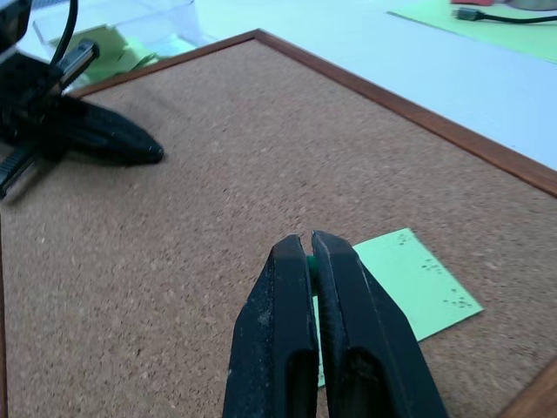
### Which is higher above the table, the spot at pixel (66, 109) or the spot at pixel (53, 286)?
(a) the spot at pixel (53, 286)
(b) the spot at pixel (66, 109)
(b) the spot at pixel (66, 109)

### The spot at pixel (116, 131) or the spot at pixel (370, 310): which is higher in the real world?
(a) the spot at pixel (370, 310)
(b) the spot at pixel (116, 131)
(a) the spot at pixel (370, 310)

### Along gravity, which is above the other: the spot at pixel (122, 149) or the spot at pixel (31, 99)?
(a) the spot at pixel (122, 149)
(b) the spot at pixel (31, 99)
(b) the spot at pixel (31, 99)

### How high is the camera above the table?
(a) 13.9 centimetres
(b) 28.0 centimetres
(a) 13.9 centimetres

